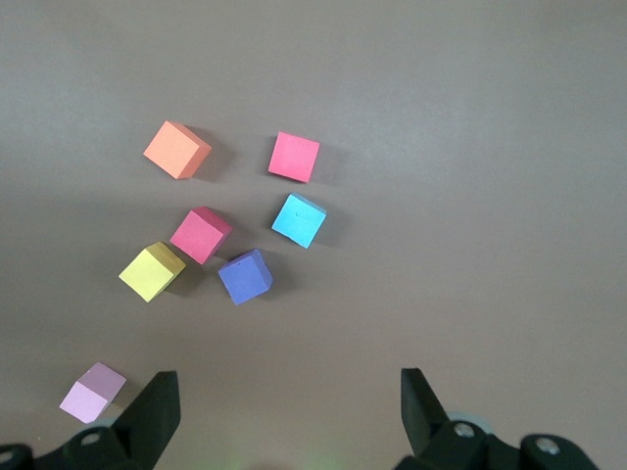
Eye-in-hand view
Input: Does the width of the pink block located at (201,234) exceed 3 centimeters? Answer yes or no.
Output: Yes
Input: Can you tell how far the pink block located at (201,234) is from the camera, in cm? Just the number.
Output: 56.4
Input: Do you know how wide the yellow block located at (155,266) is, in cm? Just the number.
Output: 8.1
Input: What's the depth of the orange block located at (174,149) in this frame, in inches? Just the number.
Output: 21.0
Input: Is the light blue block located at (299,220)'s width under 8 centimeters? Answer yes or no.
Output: Yes
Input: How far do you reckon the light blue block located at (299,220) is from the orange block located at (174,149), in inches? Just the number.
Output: 8.0
